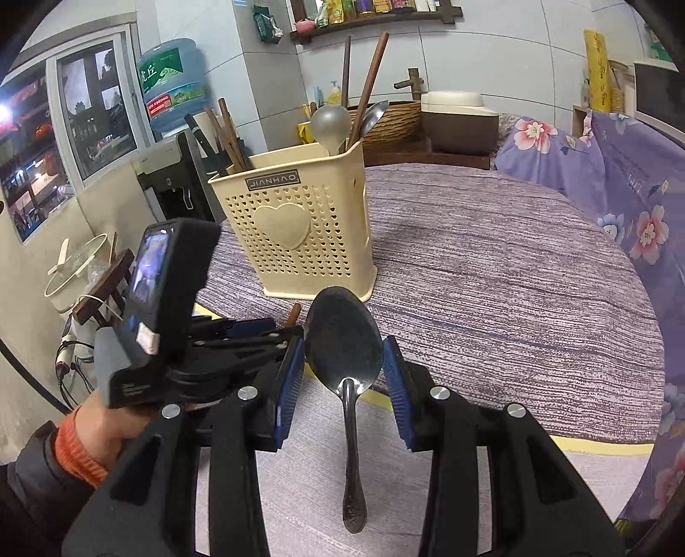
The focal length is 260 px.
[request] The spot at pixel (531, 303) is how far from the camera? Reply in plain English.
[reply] The spot at pixel (531, 303) sits about 8.8 inches away.
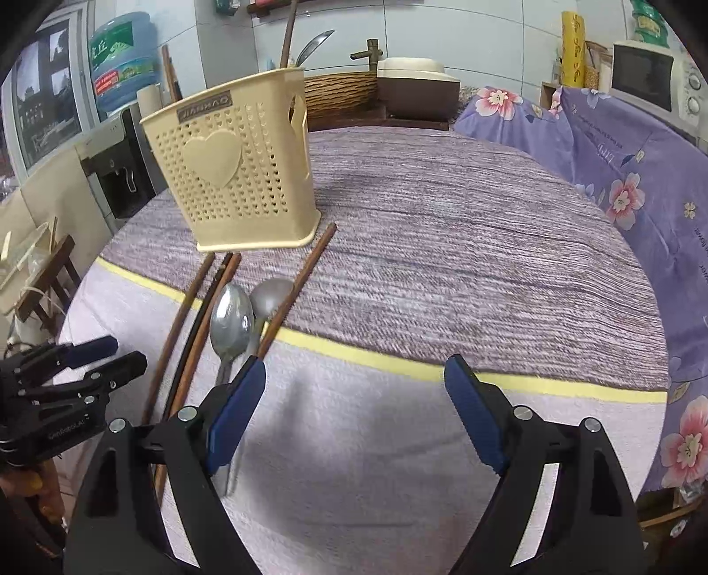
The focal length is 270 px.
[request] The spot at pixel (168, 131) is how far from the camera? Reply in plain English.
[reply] The spot at pixel (168, 131) sits about 6.2 inches away.
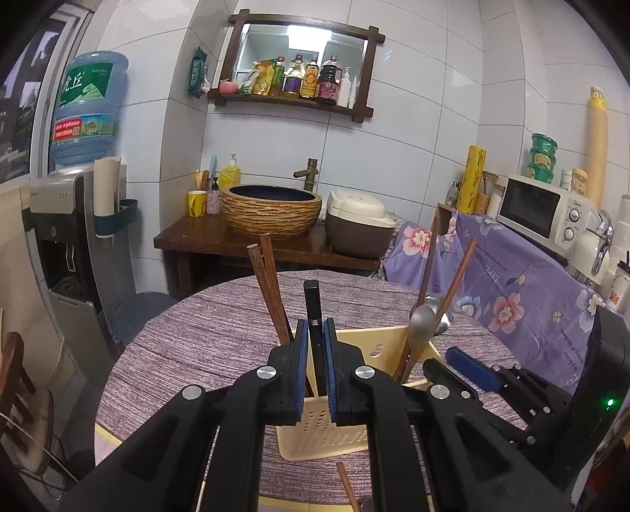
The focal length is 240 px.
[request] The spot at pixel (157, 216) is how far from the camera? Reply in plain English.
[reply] The spot at pixel (157, 216) sits about 28.2 inches away.
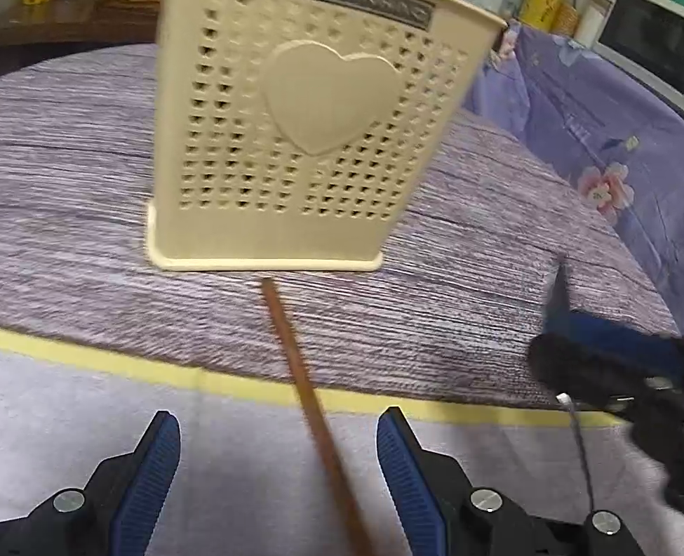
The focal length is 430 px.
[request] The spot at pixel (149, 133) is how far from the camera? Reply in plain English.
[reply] The spot at pixel (149, 133) sits about 11.4 inches away.
